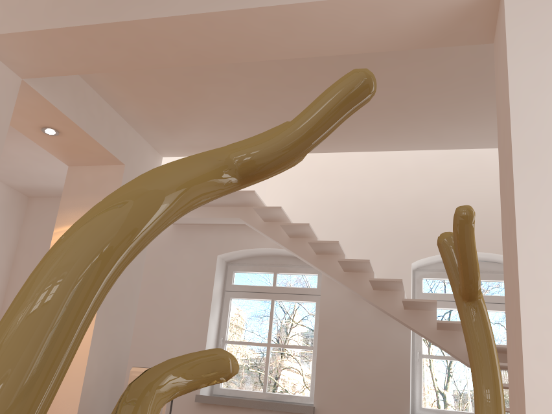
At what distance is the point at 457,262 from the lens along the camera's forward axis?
261 mm

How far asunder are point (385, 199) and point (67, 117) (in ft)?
12.1

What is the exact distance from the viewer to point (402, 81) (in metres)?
4.41

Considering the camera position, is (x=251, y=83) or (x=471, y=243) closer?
(x=471, y=243)

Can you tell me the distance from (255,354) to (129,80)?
5.14 meters

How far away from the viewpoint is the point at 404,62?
13.7 feet

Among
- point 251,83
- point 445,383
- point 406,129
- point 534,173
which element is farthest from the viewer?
point 445,383

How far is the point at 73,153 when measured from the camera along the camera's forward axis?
5.31 meters

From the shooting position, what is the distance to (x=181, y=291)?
696 cm

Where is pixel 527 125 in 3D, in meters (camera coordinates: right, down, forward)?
(1.09, -0.35, 2.51)

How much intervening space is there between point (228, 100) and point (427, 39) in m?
2.09

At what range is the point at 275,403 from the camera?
616 centimetres

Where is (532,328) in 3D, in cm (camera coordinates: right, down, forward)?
(98, 47, 224)

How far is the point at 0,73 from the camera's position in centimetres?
386

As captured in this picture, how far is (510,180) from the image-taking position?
2557 millimetres

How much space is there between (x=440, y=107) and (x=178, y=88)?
217cm

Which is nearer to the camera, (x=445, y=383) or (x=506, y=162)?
(x=506, y=162)

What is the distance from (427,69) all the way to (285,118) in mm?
1386

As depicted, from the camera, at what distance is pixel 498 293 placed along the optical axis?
26.4ft

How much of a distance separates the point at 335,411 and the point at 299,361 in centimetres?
238

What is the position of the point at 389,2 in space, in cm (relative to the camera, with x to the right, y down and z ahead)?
(59, -106, 299)

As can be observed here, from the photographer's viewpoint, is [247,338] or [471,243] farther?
[247,338]

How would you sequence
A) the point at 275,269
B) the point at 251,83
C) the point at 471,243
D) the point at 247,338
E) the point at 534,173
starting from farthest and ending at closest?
the point at 247,338, the point at 275,269, the point at 251,83, the point at 534,173, the point at 471,243
